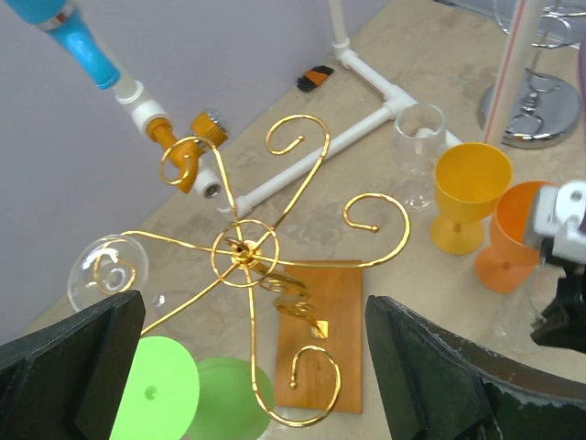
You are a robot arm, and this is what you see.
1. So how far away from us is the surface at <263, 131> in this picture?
About 79.3cm from the camera.
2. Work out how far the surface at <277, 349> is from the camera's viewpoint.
Maybe 57.0cm.
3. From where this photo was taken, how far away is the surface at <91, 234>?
The surface at <91, 234> sits about 69.8cm away.
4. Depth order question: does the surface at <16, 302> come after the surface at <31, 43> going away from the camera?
yes
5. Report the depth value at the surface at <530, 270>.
Estimated at 54.5cm.
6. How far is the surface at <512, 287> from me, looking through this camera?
The depth is 55.4cm.
